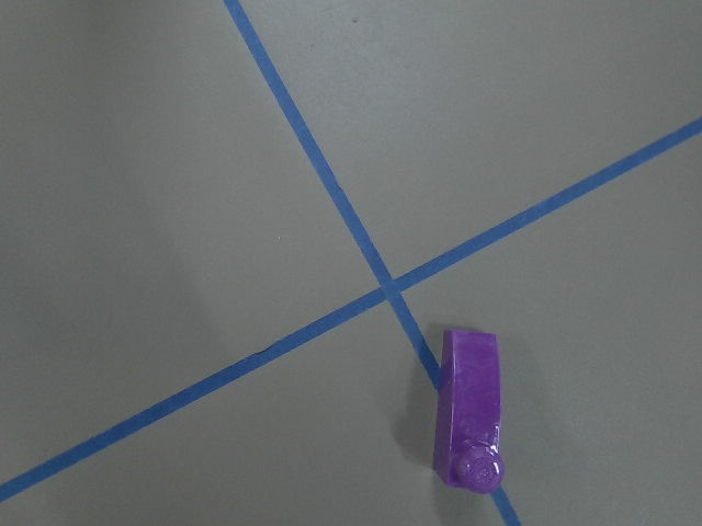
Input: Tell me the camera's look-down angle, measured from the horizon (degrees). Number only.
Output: 83
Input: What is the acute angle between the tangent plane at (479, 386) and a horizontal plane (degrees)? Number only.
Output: 13
